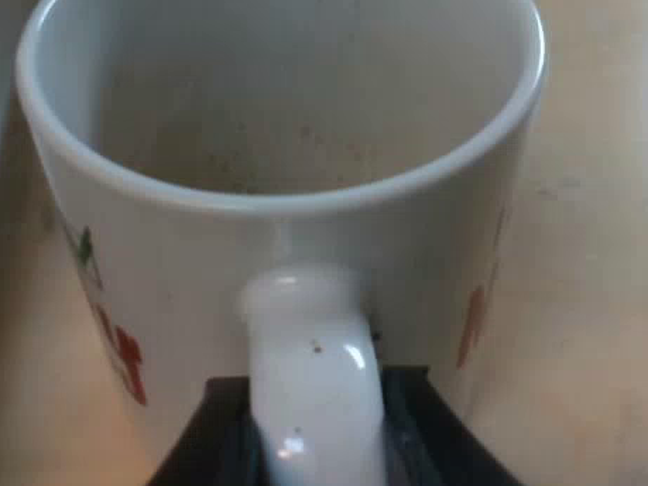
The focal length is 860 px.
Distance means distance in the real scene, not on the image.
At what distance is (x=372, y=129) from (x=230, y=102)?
0.031 m

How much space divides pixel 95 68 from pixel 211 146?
0.124ft

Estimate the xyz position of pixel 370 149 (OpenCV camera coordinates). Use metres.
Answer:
(0.010, -0.020, 0.188)

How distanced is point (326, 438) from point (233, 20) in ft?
0.345

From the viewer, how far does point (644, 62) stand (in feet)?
0.908

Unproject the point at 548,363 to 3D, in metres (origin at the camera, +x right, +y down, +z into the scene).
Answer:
(0.053, 0.029, 0.207)

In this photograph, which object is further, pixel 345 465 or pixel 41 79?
pixel 41 79

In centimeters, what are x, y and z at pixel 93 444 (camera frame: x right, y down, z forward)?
(-5.4, 4.7, 20.2)

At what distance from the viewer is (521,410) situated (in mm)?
200

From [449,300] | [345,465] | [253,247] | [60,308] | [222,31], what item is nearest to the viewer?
[345,465]

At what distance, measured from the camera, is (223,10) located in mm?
173

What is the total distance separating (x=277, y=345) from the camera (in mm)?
107

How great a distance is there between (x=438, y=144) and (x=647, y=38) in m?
0.146

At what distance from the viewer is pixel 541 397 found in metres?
0.202

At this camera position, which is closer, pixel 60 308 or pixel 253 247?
pixel 253 247

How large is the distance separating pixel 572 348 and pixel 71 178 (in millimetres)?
133

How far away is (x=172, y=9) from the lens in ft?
0.544

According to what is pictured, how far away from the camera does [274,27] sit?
0.177 metres

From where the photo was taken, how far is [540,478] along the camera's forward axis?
18.9 centimetres

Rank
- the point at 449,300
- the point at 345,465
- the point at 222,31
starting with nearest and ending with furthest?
the point at 345,465 < the point at 449,300 < the point at 222,31

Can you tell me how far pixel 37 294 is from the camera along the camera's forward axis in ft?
0.769

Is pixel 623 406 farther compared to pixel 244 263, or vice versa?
pixel 623 406

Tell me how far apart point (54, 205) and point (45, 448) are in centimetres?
8.2
